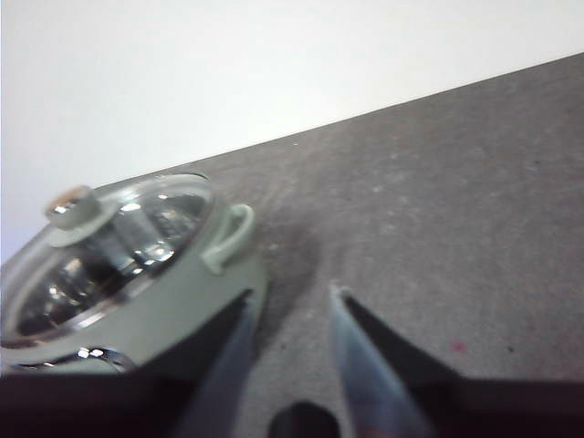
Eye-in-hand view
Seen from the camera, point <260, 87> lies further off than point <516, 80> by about 0.148 meters.
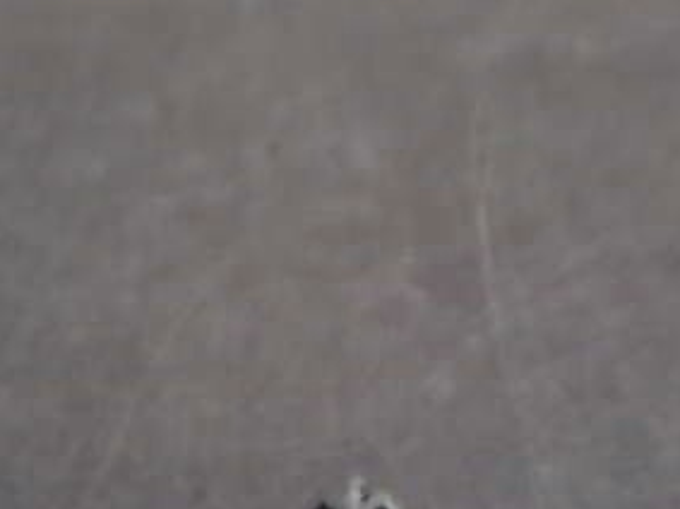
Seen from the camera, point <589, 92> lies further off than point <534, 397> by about 0.227 meters.
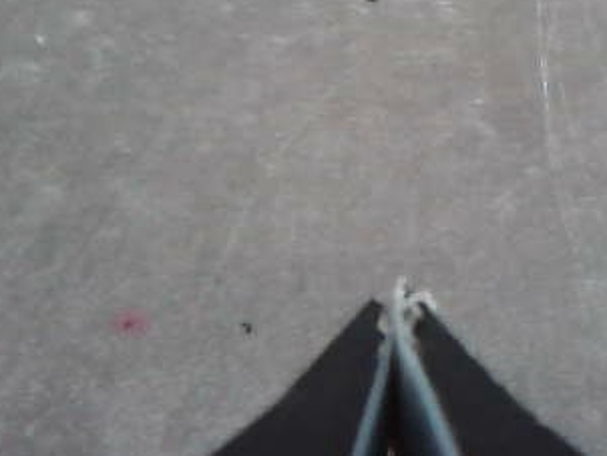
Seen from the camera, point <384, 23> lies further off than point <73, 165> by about 0.103 meters.
